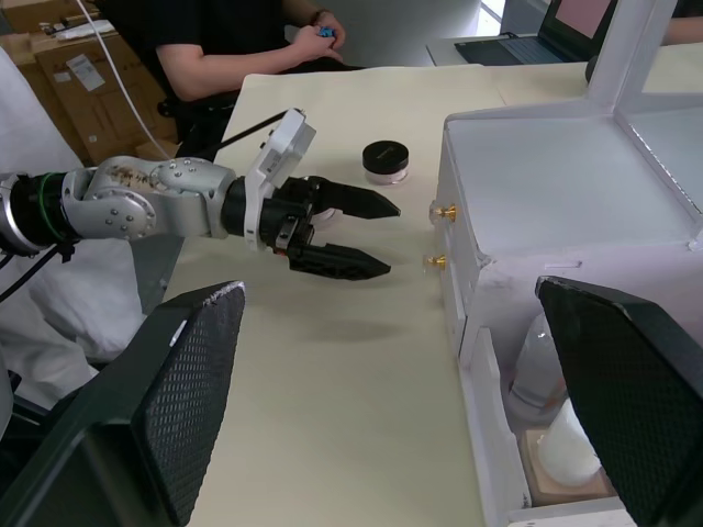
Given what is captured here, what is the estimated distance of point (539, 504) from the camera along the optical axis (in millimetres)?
204

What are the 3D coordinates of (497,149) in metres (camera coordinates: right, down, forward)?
(0.107, -0.081, 0.314)

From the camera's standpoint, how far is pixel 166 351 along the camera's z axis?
0.065 meters

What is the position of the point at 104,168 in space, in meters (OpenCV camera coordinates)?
(-0.193, -0.073, 0.336)

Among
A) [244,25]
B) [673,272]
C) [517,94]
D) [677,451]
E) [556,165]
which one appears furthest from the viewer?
[244,25]

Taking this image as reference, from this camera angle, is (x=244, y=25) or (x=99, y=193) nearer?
(x=99, y=193)

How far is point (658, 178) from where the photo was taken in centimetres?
27.7

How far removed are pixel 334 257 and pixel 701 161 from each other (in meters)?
0.254

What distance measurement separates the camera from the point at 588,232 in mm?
245

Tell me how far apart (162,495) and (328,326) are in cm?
29.6

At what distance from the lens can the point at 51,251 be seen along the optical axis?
0.352m

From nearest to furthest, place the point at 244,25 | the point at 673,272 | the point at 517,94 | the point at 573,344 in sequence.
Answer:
1. the point at 573,344
2. the point at 673,272
3. the point at 517,94
4. the point at 244,25

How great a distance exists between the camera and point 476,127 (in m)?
0.335

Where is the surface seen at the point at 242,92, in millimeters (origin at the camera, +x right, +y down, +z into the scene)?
(-172, -266, 679)

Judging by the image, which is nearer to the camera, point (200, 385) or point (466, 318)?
point (200, 385)

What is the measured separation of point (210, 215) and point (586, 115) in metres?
0.309

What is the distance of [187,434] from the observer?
6.9cm

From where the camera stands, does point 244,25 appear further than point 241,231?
Yes

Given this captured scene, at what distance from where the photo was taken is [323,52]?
954 millimetres

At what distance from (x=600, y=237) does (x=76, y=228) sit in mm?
366

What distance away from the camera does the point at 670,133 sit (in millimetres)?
309

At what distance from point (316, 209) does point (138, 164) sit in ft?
0.498

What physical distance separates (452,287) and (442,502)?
0.139 m
